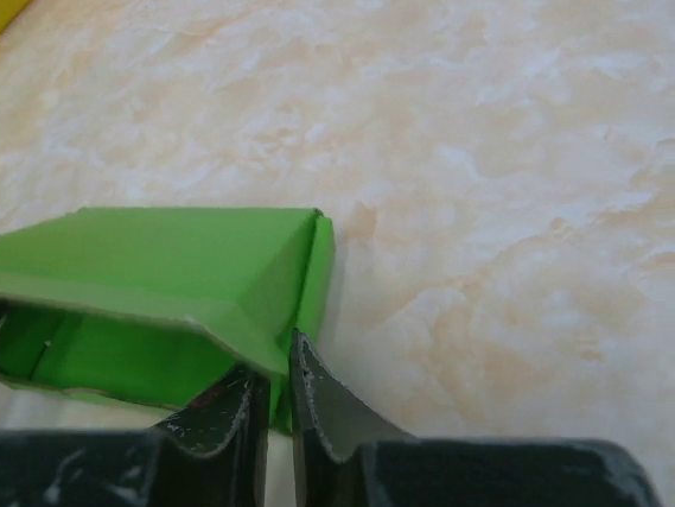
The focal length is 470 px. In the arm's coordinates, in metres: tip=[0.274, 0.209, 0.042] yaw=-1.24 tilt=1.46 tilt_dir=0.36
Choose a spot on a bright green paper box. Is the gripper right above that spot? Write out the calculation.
Bright green paper box: at (138, 304)
Where the gripper would land: (283, 342)
Gap right in the picture ≈ -0.023 m
Gap up in the picture ≈ -0.008 m, ignoring height (the point only appears above the landing spot because of the viewpoint)
Picture right, in the arm's axes = (cos(yaw), sin(yaw)) = (cos(-1.24), sin(-1.24)) = (0.325, -0.946)
Picture up, in the arm's axes = (-sin(yaw), cos(yaw)) = (0.946, 0.325)
Move = gap right · picture right + gap up · picture up = -0.023 · (0.325, -0.946) + (-0.008) · (0.946, 0.325) = (-0.015, 0.019) m
Target = tip + move = (0.274, 0.209) + (-0.015, 0.019) = (0.259, 0.228) m
Distance to move = √((-0.015)² + 0.019²) = 0.024 m
Lined up (within 0.02 m)? 0.024 ≥ 0.02, so no
